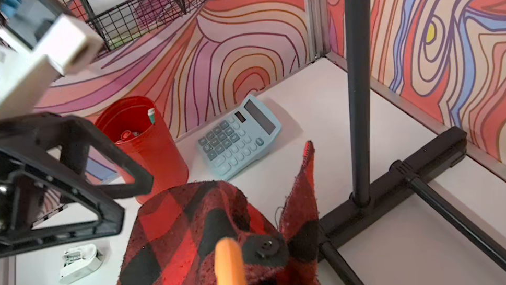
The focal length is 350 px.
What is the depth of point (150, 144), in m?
0.536
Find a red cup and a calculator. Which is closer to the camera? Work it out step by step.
Red cup: at (153, 150), depth ≈ 54.7 cm
Calculator: at (237, 141), depth ≈ 64.9 cm
Depths: 54.7 < 64.9
Closer: red cup
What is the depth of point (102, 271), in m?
0.550
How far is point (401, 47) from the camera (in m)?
0.636
